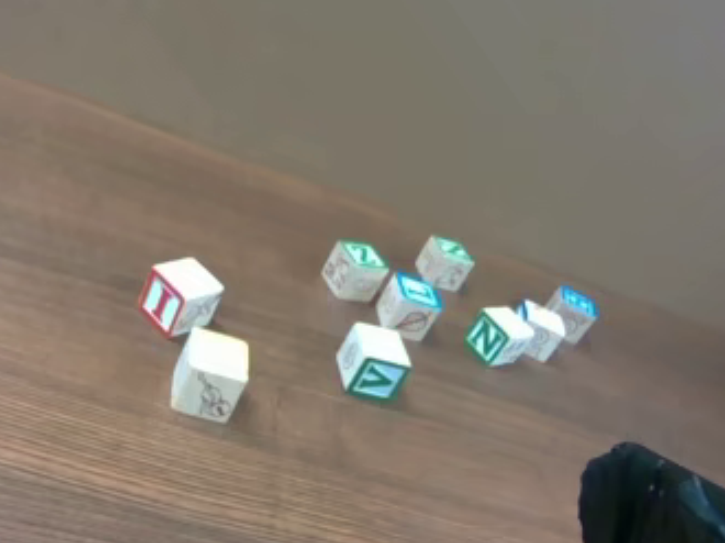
I need the width of the pale wooden cube at (376,368).
1: 4.3 centimeters 2: 8.8 centimeters
1
From the camera, how far is the pale wooden cube at (376,368)?
1: 21.2 centimeters 2: 40.1 centimeters
2
How far should the jaws open to grab the white cube at (209,370)?
1: 3.4 centimeters 2: 0.9 centimeters 3: 1.8 centimeters
1
